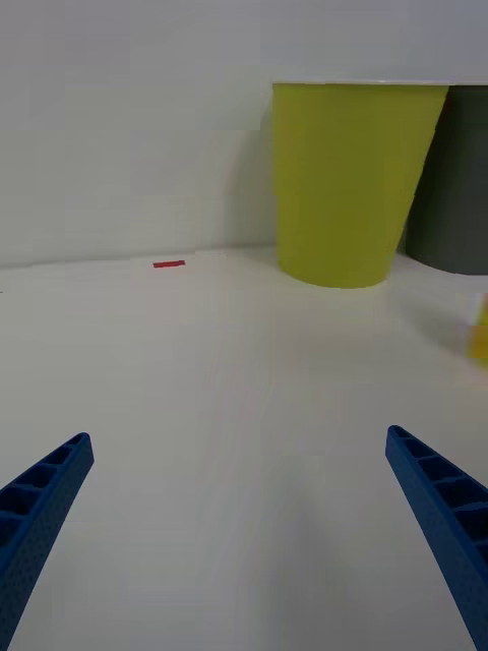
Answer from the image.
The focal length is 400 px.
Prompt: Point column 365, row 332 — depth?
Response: Approx. 0.425 m

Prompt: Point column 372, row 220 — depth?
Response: Approx. 0.466 m

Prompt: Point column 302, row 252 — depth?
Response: Approx. 0.517 m

